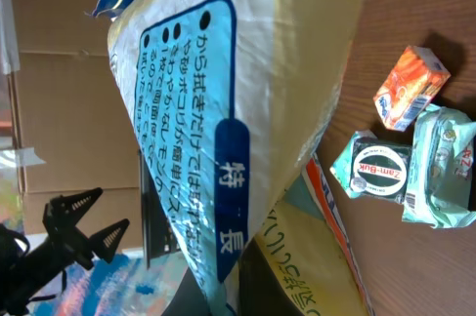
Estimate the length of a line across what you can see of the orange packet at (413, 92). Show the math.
Physical size ≈ 4.9 cm
Opposite edges: (389, 74), (428, 104)
Size in the image = √((428 - 389)² + (104 - 74)²) = 49 px
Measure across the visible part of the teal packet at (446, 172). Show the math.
Physical size ≈ 10.6 cm
Opposite edges: (439, 227), (456, 110)
Size in the image = √((456 - 439)² + (227 - 110)²) = 118 px
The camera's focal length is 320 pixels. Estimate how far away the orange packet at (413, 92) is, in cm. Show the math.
Depth = focal length · physical size / size in the image = 320 · 4.9 / 49 = 32.0 cm
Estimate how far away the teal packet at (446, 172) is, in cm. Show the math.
Depth = focal length · physical size / size in the image = 320 · 10.6 / 118 = 28.7 cm
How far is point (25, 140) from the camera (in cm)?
86.9
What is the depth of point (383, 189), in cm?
34.6
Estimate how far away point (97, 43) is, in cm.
86.3
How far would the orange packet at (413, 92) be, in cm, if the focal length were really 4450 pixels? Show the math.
Depth = focal length · physical size / size in the image = 4450 · 4.9 / 49 = 445.0 cm
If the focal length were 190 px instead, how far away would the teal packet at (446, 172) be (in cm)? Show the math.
Depth = focal length · physical size / size in the image = 190 · 10.6 / 118 = 17.1 cm
